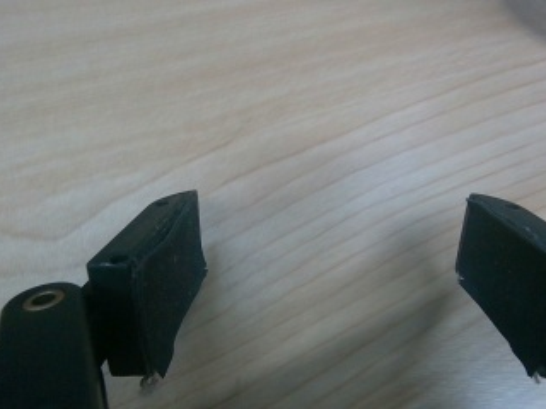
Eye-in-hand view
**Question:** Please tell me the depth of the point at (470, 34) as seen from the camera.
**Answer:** 0.145 meters

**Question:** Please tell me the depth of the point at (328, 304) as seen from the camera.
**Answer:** 0.105 meters

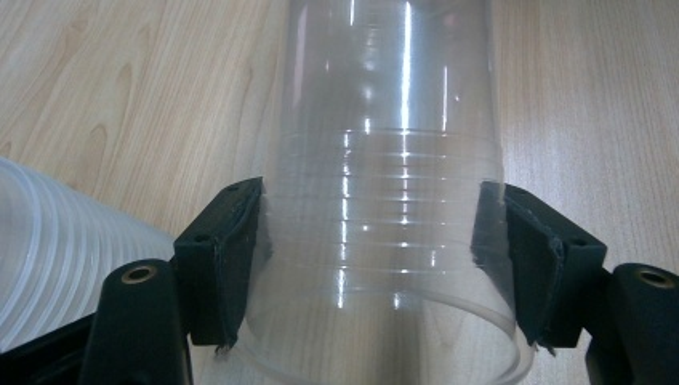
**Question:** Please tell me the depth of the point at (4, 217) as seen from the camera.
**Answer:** 0.089 meters

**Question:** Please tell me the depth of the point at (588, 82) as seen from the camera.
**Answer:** 0.188 meters

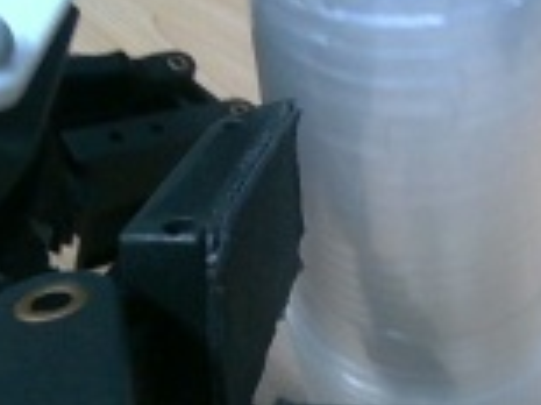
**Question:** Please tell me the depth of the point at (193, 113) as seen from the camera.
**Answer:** 0.189 meters

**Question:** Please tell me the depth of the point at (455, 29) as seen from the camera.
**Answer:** 0.102 meters

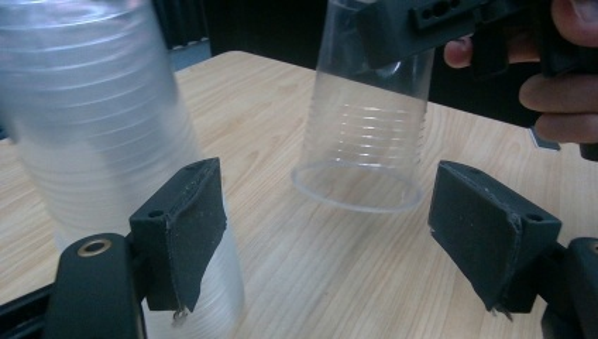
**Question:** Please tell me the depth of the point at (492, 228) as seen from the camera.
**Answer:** 0.074 meters

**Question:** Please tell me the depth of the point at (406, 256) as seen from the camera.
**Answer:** 0.228 meters

